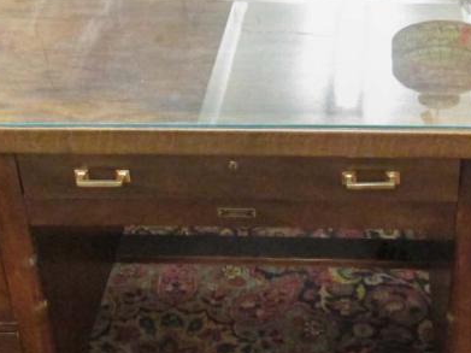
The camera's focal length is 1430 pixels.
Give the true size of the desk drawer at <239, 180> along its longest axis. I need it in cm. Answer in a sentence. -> The span of the desk drawer at <239, 180> along its longest direction is 61.3 cm.
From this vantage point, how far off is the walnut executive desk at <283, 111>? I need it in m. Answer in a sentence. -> The distance from the camera to the walnut executive desk at <283, 111> is 1.978 m.
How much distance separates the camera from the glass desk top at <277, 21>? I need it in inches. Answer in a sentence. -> The distance between the lens and the glass desk top at <277, 21> is 86.5 in.
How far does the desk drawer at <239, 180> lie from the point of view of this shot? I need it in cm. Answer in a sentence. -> The z-distance from the camera to the desk drawer at <239, 180> is 202.5 cm.
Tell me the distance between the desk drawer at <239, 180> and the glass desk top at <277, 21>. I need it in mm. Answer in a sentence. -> The glass desk top at <277, 21> lies at a distance from the desk drawer at <239, 180> of about 305 mm.
